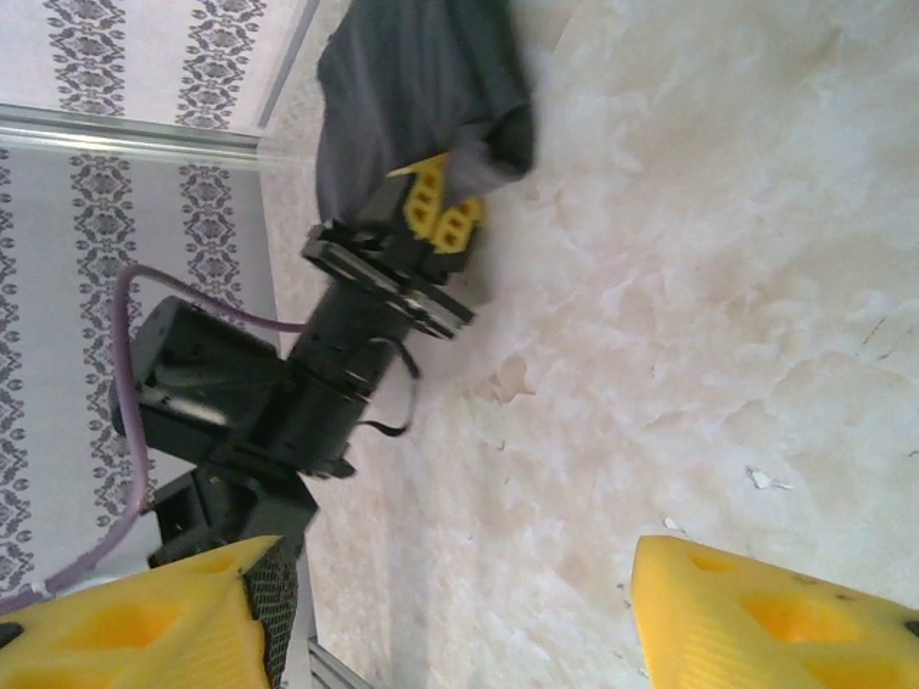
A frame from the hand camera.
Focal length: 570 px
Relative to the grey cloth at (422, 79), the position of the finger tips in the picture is lower.
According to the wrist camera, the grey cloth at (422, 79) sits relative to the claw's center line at 72mm up.
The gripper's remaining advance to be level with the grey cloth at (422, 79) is 314mm.
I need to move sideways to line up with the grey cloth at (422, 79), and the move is 22mm to the left.
